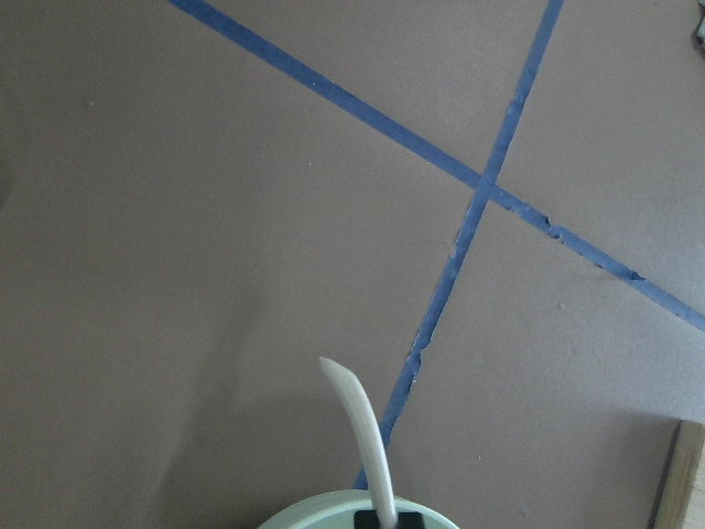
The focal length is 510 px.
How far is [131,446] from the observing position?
23.1 cm

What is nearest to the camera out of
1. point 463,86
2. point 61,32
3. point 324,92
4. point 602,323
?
point 61,32

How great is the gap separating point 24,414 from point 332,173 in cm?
17.8

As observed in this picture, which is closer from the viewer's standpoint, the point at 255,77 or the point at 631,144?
the point at 255,77

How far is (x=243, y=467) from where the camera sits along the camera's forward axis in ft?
0.81

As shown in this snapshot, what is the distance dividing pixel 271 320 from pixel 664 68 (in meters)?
0.32

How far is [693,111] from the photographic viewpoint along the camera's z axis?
0.36 metres

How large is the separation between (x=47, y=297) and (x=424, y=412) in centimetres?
19.5

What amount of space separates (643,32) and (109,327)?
1.243ft

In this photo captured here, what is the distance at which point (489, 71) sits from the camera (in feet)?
0.99

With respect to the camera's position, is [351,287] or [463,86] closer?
[351,287]

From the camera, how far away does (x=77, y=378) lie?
0.22 m

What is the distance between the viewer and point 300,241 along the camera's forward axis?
0.26 m

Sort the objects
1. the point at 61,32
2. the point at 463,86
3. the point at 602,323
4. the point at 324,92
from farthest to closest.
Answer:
the point at 602,323, the point at 463,86, the point at 324,92, the point at 61,32

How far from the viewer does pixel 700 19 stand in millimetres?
368

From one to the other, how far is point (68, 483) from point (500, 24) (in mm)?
331

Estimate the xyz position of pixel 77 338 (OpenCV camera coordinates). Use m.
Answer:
(-0.121, 0.031, 0.225)

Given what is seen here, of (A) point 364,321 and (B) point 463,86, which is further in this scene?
(B) point 463,86

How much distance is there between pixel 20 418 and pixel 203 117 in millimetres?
155

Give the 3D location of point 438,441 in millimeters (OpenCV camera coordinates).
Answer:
(48, 97, 287)

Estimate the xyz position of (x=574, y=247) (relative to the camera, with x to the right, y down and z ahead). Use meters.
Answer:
(0.139, -0.013, 0.323)

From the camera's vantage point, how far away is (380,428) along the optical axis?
274 mm

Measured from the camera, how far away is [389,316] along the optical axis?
0.28 meters
